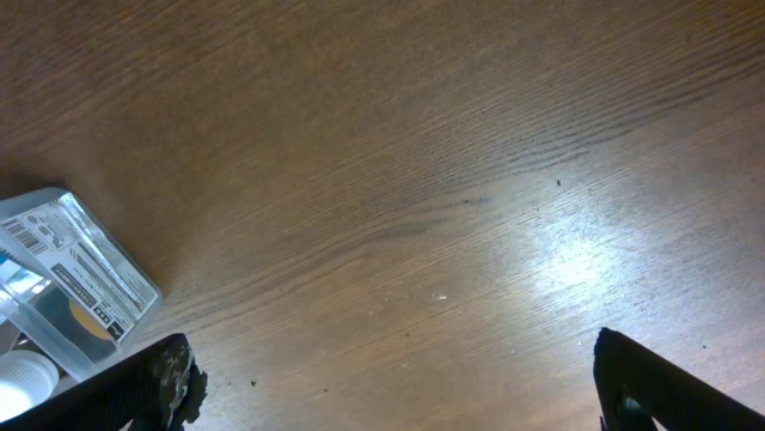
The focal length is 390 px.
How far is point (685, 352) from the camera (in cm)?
34.6
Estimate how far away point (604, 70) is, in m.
0.256
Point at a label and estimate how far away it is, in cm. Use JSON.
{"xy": [54, 229], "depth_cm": 23.0}
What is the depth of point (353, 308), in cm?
31.1
